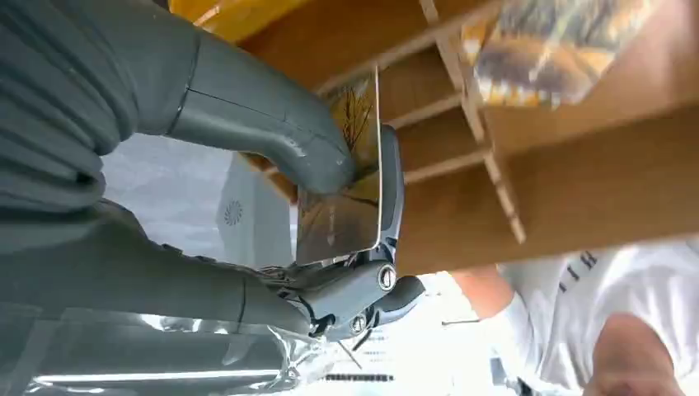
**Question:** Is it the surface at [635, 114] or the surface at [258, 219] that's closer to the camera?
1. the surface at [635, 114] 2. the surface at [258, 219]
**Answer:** 1

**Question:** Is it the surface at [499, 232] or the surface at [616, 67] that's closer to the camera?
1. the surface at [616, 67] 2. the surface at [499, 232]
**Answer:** 1

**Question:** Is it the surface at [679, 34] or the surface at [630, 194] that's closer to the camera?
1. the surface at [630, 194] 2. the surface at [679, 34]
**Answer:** 2

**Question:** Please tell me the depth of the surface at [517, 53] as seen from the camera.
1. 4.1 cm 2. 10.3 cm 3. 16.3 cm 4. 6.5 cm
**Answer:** 3

